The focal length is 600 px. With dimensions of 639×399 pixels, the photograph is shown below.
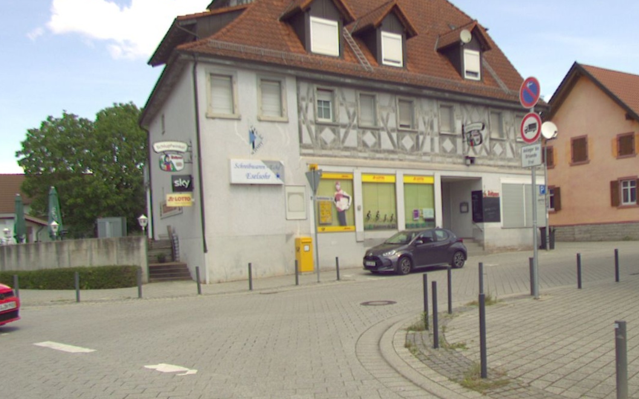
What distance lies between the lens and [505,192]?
91.8 ft

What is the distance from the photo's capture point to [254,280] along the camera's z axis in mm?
21002

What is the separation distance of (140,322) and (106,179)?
5168cm

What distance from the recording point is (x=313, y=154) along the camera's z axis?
897 inches

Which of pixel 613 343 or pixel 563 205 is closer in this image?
pixel 613 343

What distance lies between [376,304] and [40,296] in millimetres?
11893

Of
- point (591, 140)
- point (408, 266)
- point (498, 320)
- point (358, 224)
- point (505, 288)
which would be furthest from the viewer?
point (591, 140)

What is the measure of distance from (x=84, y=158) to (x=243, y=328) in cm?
5481

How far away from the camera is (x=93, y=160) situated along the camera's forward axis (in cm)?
6106

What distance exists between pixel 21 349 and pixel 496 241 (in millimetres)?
22526

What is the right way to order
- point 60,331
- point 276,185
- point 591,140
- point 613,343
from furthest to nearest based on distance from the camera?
point 591,140 → point 276,185 → point 60,331 → point 613,343

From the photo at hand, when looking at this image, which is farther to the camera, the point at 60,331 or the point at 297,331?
the point at 60,331

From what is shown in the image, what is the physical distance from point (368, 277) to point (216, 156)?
6424 mm

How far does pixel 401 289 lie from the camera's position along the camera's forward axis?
15.4 metres

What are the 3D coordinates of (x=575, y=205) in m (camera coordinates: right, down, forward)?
(15.70, 0.33, 35.81)

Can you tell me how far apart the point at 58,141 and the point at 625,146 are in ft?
178

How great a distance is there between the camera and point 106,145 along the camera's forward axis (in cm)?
5983

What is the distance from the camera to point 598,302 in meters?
10.5

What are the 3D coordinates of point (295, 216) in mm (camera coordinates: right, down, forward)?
(-836, 614, 22016)

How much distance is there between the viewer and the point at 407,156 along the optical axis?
25.2 meters

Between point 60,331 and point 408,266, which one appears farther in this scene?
point 408,266

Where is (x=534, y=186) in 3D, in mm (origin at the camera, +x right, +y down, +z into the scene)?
(10599, -661, 29080)

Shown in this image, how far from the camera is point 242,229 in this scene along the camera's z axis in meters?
20.9
